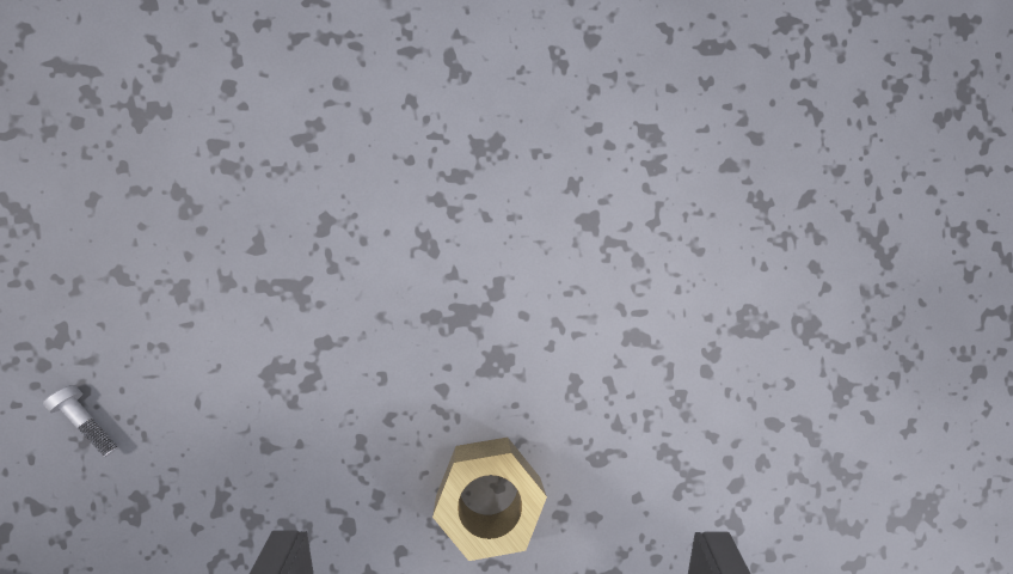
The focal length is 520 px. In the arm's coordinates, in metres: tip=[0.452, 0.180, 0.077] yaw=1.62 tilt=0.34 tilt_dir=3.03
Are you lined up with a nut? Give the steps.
Nut: at (496, 526)
Spot straight below the gripper: (488, 438)
Offset right in the image ~ 0.003 m
Offset up in the image ~ -0.027 m
Image right, in the arm's axes = (cos(yaw), sin(yaw)) = (cos(1.62), sin(1.62)) = (-0.049, 0.999)
Image up, in the arm's axes = (-sin(yaw), cos(yaw)) = (-0.999, -0.049)
Move = offset right * image right + offset up * image up = 0.003 * (-0.049, 0.999) + (-0.027) * (-0.999, -0.049) = (0.027, 0.004) m
Goal = tip + move = (0.452, 0.180) + (0.027, 0.004) = (0.479, 0.184) m
Length of the move = sqrt(0.027**2 + 0.004**2) = 0.027 m
Lined up (within 0.02 m)? 0.027 >= 0.02, so no
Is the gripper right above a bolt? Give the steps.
Bolt: at (80, 417)
Spot straight below the gripper: (488, 438)
Offset right in the image ~ -0.132 m
Offset up in the image ~ 0.009 m
Image right, in the arm's axes = (cos(yaw), sin(yaw)) = (cos(1.62), sin(1.62)) = (-0.049, 0.999)
Image up, in the arm's axes = (-sin(yaw), cos(yaw)) = (-0.999, -0.049)
Move = offset right * image right + offset up * image up = -0.132 * (-0.049, 0.999) + 0.009 * (-0.999, -0.049) = (-0.003, -0.132) m
Goal = tip + move = (0.452, 0.180) + (-0.003, -0.132) = (0.449, 0.048) m
Length of the move = sqrt((-0.003)**2 + (-0.132)**2) = 0.132 m
Lined up (within 0.02 m)? 0.132 >= 0.02, so no
